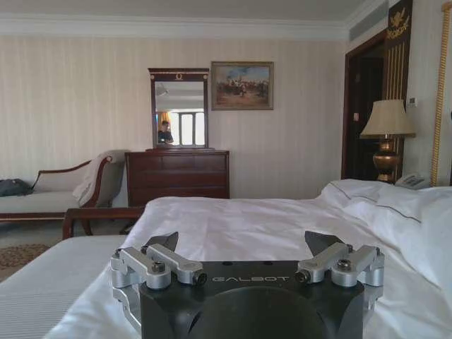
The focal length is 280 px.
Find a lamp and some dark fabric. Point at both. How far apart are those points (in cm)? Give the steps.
Lamp: pixel (388, 123), depth ≈ 231.4 cm
Dark fabric: pixel (10, 186), depth ≈ 311.6 cm
Offset in the image plane ≈ 384.6 cm
Depth offset = 311.6 − 231.4 = 80.2 cm
Total distance = √(offset in the image plane² + depth offset²) = √(384.6² + 80.2²) = 392.9 cm
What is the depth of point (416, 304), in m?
0.609
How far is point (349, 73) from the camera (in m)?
3.501
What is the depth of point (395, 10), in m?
2.584
